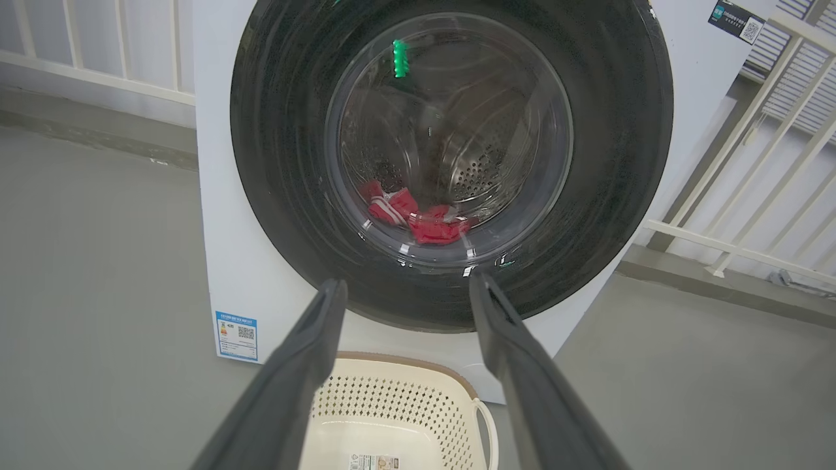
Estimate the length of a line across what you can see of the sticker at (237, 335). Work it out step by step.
Real size ≈ 6.7 cm
Edges: (218, 335), (257, 335)
Size in pixels = 257 − 218 = 39 px
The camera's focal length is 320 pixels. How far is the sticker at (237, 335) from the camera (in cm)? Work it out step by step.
Distance = focal length × real size ÷ size in pixels = 320 × 6.7 ÷ 39 = 55.0 cm
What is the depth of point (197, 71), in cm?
33.2
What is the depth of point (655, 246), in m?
1.439
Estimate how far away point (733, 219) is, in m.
1.322
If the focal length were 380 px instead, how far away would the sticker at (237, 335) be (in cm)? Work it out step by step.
Distance = focal length × real size ÷ size in pixels = 380 × 6.7 ÷ 39 = 65.3 cm
